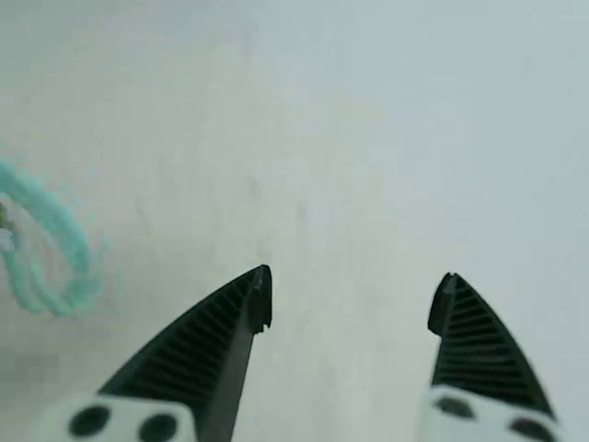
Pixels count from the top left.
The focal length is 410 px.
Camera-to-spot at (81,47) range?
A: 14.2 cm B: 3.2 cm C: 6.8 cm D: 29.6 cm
D
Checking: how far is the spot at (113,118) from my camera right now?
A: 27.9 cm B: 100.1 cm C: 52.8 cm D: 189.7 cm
A
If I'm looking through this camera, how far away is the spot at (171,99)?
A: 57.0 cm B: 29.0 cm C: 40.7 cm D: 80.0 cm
B
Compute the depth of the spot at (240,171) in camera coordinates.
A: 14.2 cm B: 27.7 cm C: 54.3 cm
B
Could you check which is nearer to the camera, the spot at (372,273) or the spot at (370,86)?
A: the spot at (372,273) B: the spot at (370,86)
A
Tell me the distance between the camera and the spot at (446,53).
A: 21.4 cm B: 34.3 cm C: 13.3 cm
B
